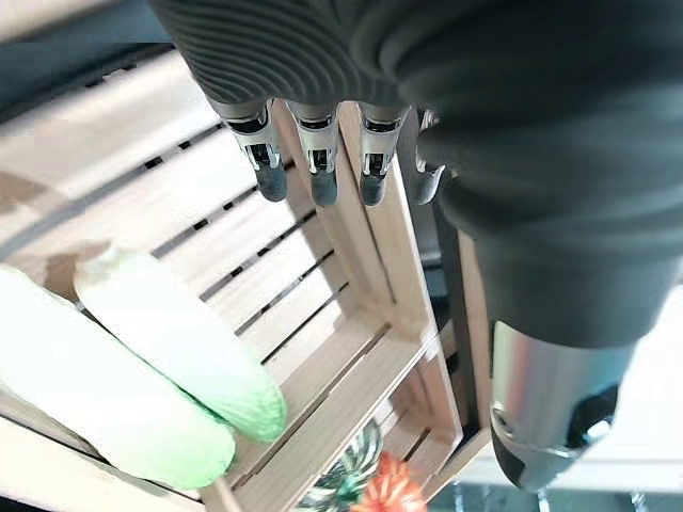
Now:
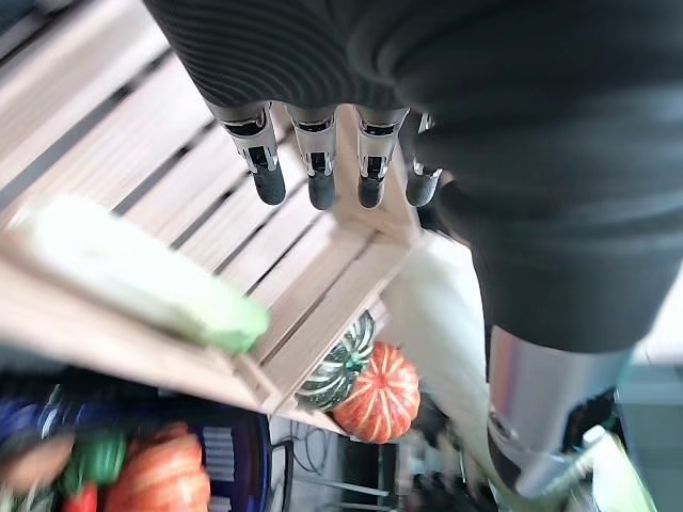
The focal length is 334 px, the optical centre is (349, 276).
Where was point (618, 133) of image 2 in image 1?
on the gripper
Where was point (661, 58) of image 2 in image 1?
on the gripper
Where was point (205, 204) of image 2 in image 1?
[208, 283]
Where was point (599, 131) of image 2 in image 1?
on the gripper
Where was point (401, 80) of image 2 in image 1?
on the gripper
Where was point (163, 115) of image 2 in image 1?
[181, 191]
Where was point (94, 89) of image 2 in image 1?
[114, 159]
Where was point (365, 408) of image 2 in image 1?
out of view
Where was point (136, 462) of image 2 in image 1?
out of view
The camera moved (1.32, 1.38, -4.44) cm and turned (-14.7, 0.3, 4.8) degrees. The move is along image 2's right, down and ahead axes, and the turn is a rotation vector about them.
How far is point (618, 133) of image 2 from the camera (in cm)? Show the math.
Match in image 1: it moves with the camera, so can't triangulate
Depth ~ 4.7 cm
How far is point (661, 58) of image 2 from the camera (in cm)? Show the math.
Match in image 1: it moves with the camera, so can't triangulate
Depth ~ 4.1 cm
